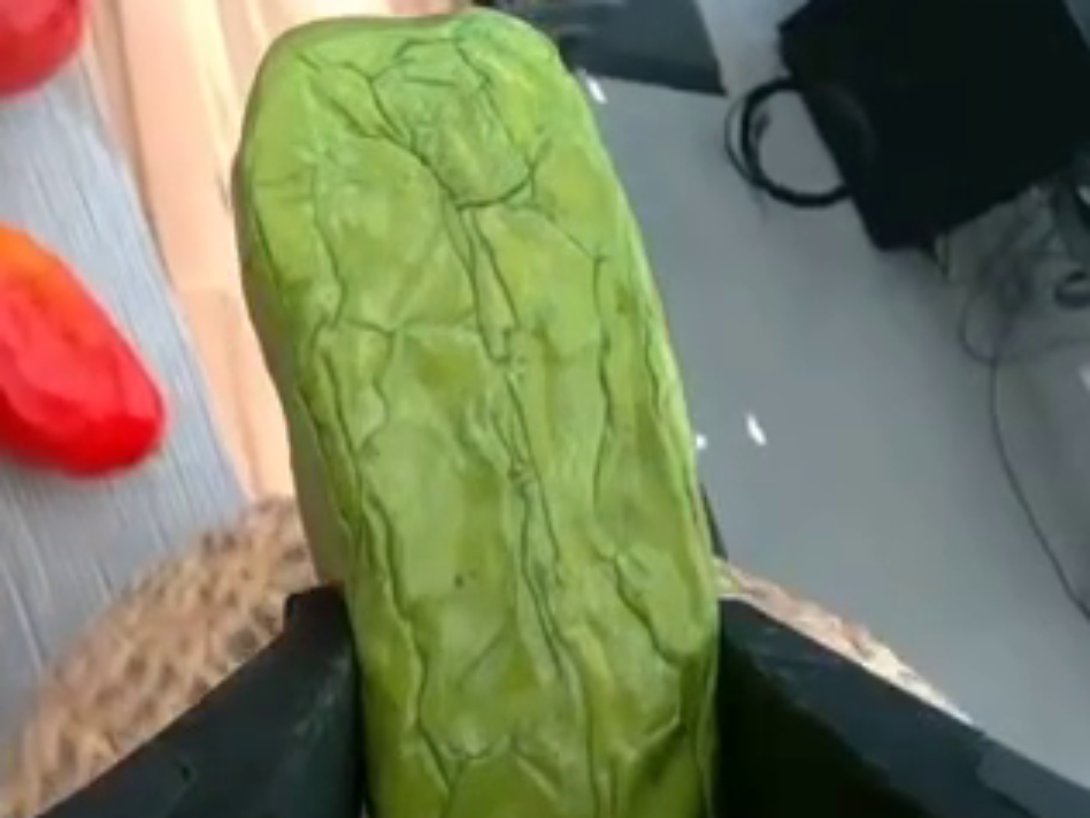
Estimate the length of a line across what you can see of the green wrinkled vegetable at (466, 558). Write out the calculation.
Real span ≈ 3.3 cm
Opposite edges: (333, 584), (709, 511)
Span in the image = sqrt((709 - 333)^2 + (584 - 511)^2) = 383 px
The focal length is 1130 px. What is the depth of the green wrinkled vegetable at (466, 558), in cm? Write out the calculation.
Depth = focal length * real span / span in the image = 1130 * 3.3 / 383 = 9.7 cm
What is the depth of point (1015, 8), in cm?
217.1
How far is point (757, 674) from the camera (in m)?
0.091
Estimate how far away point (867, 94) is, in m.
2.411
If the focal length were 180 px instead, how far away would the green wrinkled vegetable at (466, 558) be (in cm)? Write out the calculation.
Depth = focal length * real span / span in the image = 180 * 3.3 / 383 = 1.6 cm
